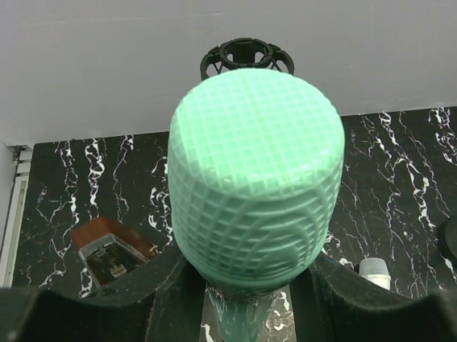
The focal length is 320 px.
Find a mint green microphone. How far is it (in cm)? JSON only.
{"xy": [256, 137], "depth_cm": 6.4}
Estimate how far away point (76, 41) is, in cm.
44.8
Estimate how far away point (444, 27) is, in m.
0.54
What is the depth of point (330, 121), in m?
0.07
